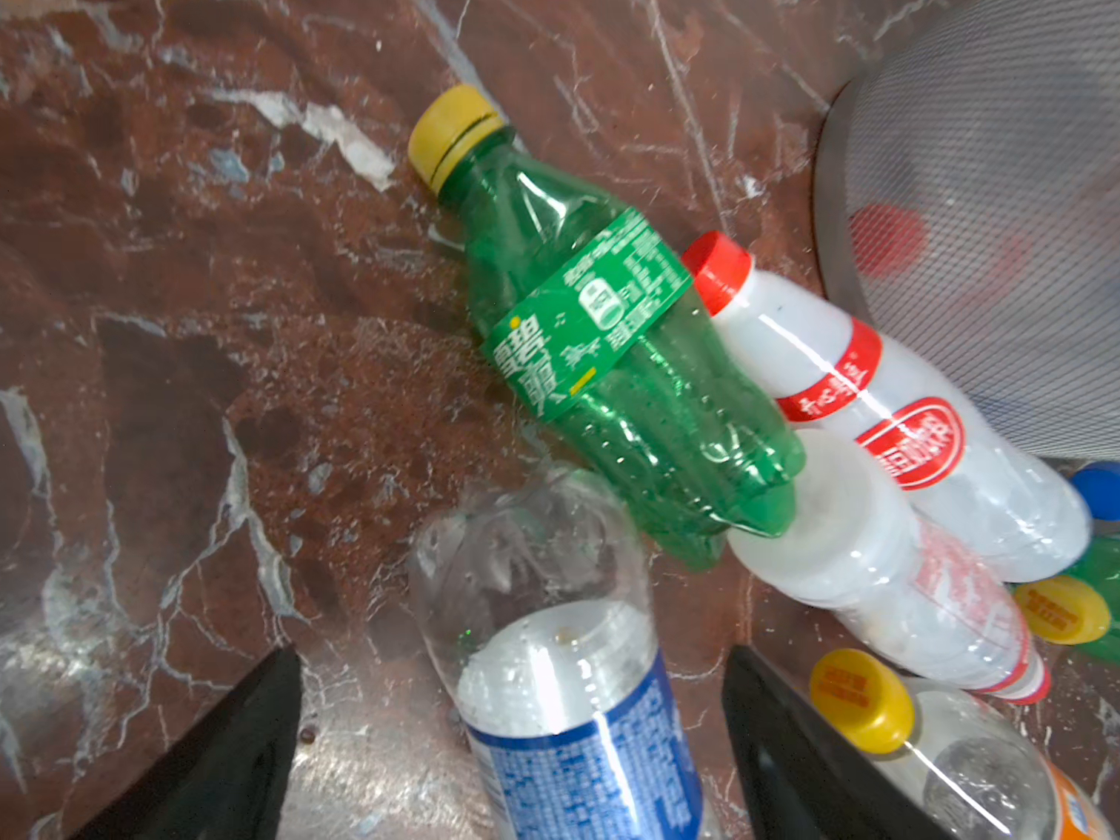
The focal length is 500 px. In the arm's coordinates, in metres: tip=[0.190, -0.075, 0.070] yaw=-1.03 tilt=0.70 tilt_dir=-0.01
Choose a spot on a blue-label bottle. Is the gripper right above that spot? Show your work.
Blue-label bottle: at (578, 721)
Spot straight below the gripper: (414, 592)
Gap right in the picture: about 0.018 m
Gap up in the picture: about -0.012 m
Picture right, in the arm's axes = (cos(yaw), sin(yaw)) = (cos(-1.03), sin(-1.03)) = (0.515, -0.857)
Picture up, in the arm's axes = (-sin(yaw), cos(yaw)) = (0.857, 0.515)
Move = gap right * picture right + gap up * picture up = 0.018 * (0.515, -0.857) + (-0.012) * (0.857, 0.515) = (-0.001, -0.022) m
Target = tip + move = (0.190, -0.075) + (-0.001, -0.022) = (0.189, -0.097) m
Length of the move = sqrt((-0.001)^2 + (-0.022)^2) = 0.022 m
Lined up (within 0.02 m)? 0.022 >= 0.02, so no
